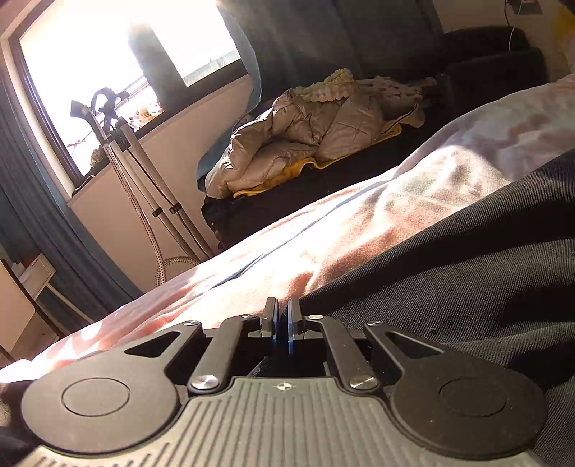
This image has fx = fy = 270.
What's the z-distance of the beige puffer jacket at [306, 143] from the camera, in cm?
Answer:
78.4 cm.
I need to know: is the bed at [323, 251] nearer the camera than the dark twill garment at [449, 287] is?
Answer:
No.
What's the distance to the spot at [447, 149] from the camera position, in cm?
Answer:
20.8 cm.
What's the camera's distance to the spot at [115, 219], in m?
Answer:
1.273 m.
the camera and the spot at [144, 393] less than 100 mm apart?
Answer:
Yes.
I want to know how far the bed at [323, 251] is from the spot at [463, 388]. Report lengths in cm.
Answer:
14.2 cm.
